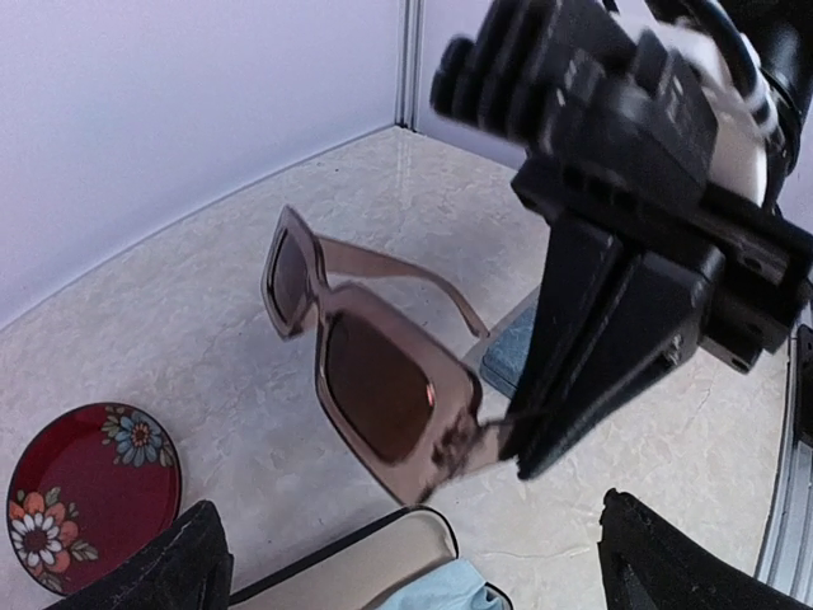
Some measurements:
Input: To reach the light-blue cloth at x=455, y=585, how far do I go left or right, up or down, forward or back, in millimeters? Roughly is fine. Spell it out.
Output: twenty-seven millimetres right, one hundred fifty-seven millimetres down and sixty-eight millimetres forward
